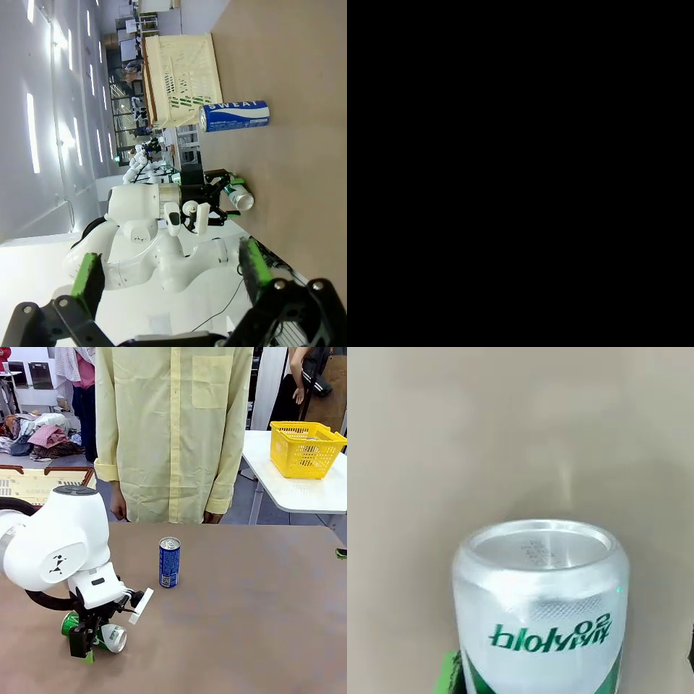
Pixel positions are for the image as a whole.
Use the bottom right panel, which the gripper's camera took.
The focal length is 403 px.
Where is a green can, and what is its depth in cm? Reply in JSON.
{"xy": [537, 652], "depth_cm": 9.6}
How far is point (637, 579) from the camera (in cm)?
15.0
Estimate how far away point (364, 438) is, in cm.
12.0
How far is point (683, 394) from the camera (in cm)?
13.0
